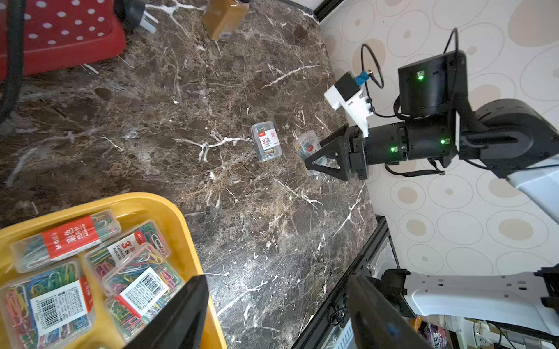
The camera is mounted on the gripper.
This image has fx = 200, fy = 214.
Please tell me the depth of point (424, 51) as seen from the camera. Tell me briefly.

About 0.541 metres from the camera.

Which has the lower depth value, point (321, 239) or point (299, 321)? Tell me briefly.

Point (299, 321).

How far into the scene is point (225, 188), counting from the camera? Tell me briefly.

Roughly 0.339 metres.

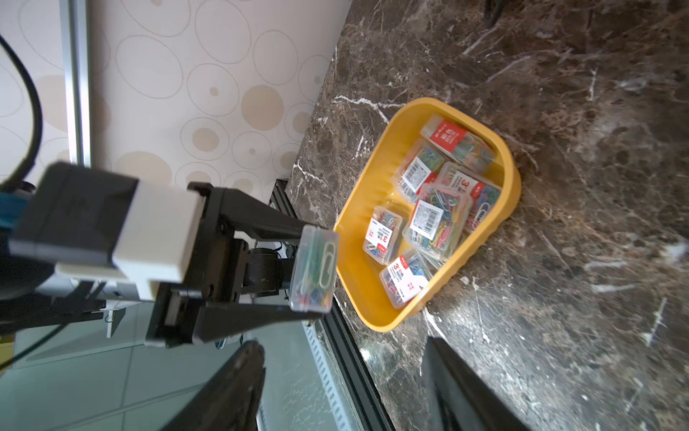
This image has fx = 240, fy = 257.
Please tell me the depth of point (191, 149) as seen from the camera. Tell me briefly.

About 0.592 metres from the camera.

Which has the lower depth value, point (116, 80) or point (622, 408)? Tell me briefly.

Point (622, 408).

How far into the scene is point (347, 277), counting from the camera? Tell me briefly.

Roughly 0.349 metres.

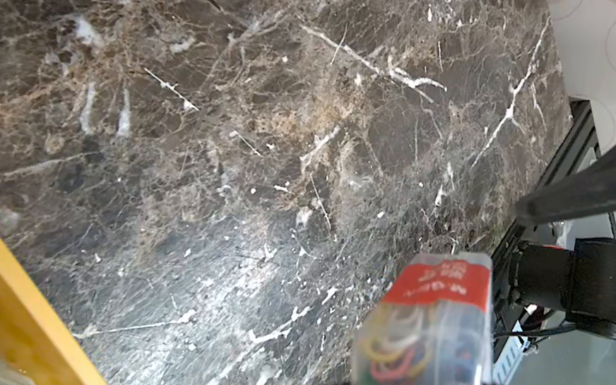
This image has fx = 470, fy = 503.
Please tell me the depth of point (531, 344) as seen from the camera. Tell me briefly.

About 0.553 metres from the camera.

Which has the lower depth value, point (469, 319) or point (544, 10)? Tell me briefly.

Point (469, 319).

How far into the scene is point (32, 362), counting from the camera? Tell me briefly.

Roughly 0.235 metres.

